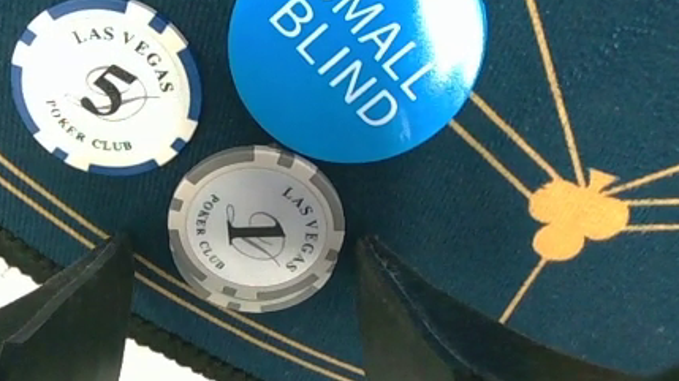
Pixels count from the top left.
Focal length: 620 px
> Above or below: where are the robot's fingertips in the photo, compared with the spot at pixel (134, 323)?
Above.
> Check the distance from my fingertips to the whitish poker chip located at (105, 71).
Approx. 53 mm.
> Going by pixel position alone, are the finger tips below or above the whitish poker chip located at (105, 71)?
Below.
